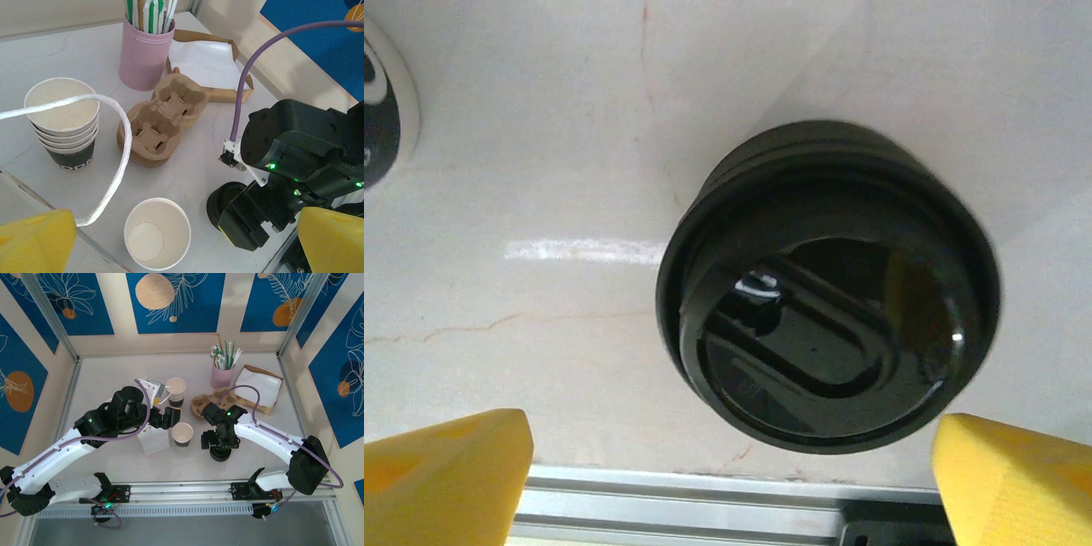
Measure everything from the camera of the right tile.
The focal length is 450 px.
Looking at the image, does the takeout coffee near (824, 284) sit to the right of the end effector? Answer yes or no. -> yes
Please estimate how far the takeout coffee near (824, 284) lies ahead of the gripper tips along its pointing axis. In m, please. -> about 0.032 m
